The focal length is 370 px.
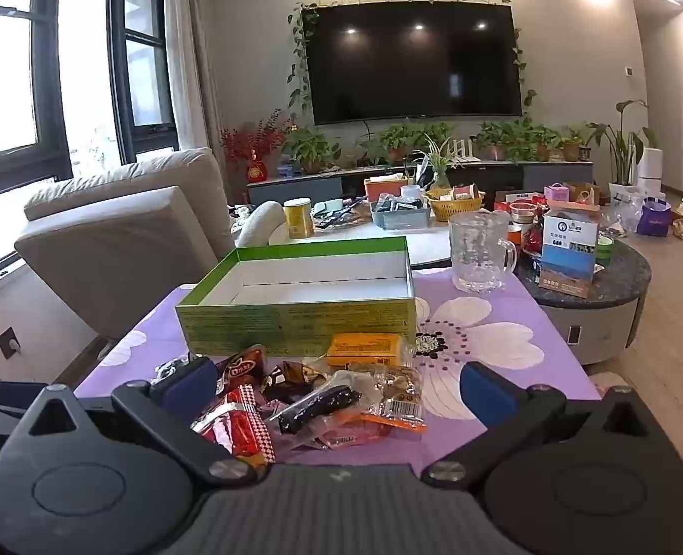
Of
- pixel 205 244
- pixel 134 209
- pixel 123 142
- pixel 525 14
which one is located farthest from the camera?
pixel 525 14

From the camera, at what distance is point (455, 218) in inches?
19.79

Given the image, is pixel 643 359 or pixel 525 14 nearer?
pixel 643 359

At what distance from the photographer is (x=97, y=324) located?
0.967m

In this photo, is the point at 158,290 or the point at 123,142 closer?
the point at 158,290

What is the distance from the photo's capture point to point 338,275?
0.567 m

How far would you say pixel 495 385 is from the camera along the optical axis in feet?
0.316

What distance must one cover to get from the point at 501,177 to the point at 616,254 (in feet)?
5.440

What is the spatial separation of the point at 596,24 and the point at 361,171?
2.488 meters

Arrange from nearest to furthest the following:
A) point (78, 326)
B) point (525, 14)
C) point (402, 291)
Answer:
point (402, 291)
point (78, 326)
point (525, 14)

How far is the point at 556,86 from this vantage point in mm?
2271

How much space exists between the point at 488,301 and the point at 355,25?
2.498 metres

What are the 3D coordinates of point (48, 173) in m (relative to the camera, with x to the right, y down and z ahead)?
(-1.226, -0.432, 1.157)

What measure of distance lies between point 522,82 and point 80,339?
3.175 metres

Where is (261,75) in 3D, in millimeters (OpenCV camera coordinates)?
(-580, -1465, 2379)

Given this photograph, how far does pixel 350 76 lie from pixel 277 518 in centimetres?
272.6

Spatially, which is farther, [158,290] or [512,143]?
[512,143]

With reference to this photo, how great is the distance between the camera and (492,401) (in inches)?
3.80

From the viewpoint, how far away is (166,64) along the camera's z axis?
2057mm

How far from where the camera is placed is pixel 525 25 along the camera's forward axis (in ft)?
6.884

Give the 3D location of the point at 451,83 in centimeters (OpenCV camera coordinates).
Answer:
(78.9, -138.7, 233.2)

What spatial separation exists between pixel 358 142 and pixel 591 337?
85.07 inches

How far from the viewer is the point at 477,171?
244.2 centimetres
